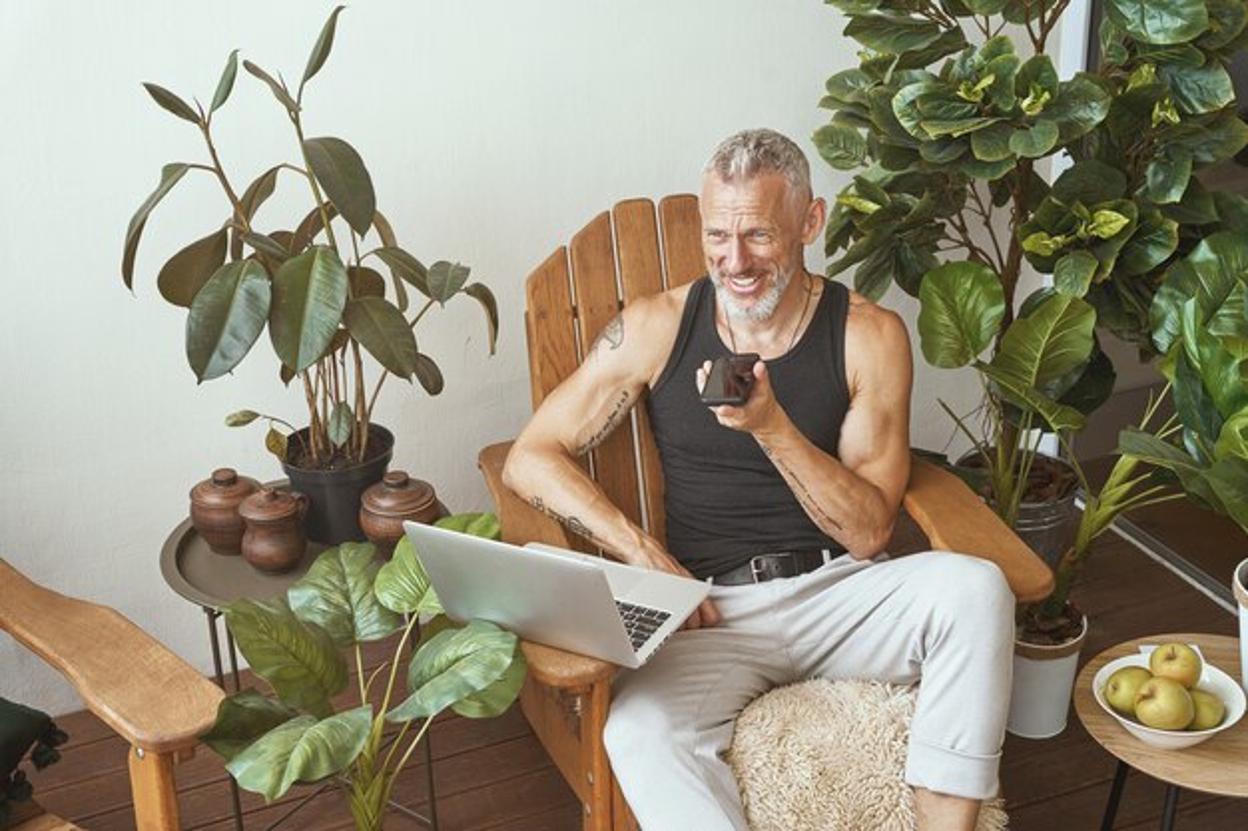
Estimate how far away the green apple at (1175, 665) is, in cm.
232.8
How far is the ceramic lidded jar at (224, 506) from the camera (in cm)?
257.4
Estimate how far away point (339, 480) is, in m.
2.652
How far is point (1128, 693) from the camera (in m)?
2.330
